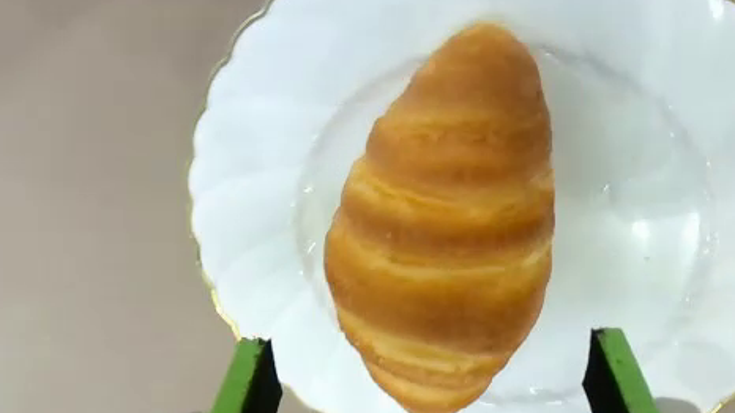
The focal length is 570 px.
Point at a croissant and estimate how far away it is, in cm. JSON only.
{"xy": [437, 256], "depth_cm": 14.8}
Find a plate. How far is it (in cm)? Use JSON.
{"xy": [690, 161], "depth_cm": 15.4}
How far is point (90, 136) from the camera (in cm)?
20.8
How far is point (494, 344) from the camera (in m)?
0.157
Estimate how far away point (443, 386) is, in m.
0.176
